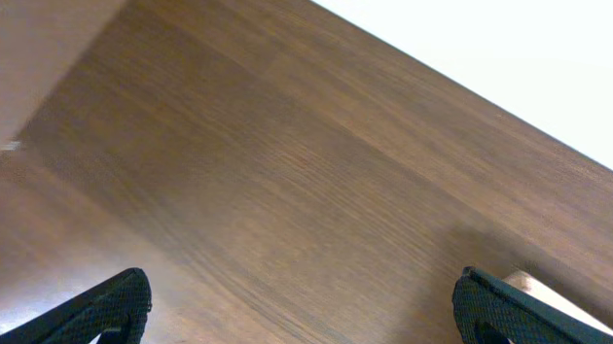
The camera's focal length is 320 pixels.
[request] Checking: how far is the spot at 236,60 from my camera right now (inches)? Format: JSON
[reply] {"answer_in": 18.6}
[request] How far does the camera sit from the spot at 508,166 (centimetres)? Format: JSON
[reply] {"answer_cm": 43.4}
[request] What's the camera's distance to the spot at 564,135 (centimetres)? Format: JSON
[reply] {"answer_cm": 43.2}
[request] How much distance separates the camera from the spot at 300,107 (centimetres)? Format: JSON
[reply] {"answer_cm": 45.7}
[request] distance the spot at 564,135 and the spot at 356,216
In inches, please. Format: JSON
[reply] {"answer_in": 12.3}
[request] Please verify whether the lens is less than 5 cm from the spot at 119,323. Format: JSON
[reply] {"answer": false}
